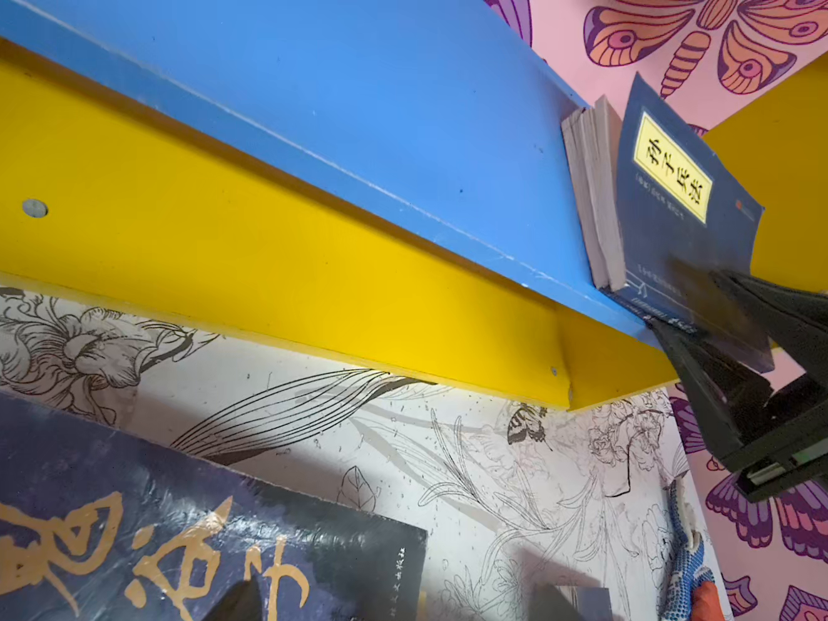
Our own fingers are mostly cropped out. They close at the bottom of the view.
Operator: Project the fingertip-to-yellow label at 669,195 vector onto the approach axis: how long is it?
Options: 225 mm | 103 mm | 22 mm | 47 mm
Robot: 225 mm
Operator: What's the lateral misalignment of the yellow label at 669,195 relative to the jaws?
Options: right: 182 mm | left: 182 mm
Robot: right: 182 mm
